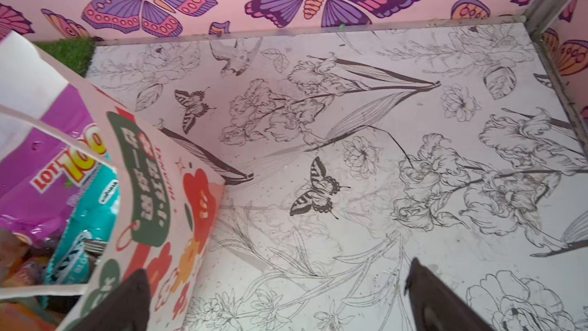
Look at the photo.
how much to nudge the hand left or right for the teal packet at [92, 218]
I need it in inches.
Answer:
left: 6.1
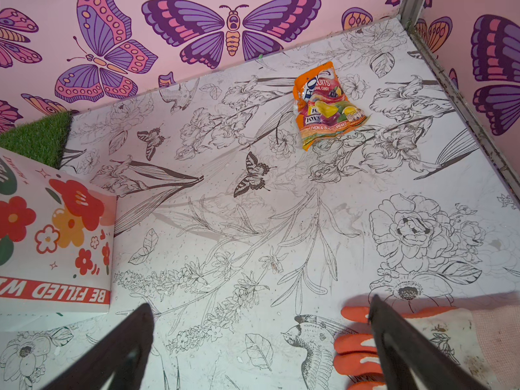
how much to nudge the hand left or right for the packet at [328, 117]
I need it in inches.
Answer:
right: 4.4
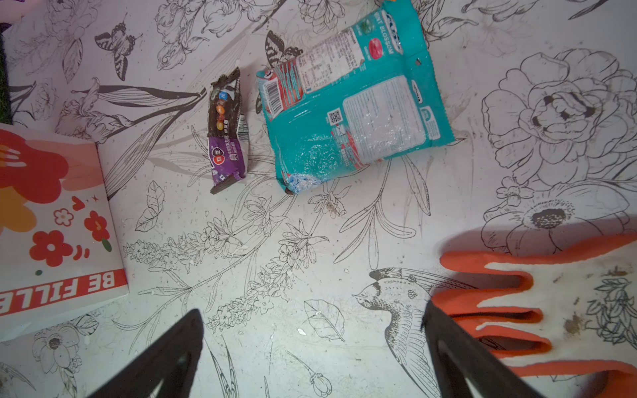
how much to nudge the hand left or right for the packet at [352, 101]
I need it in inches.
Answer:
right: 1.3
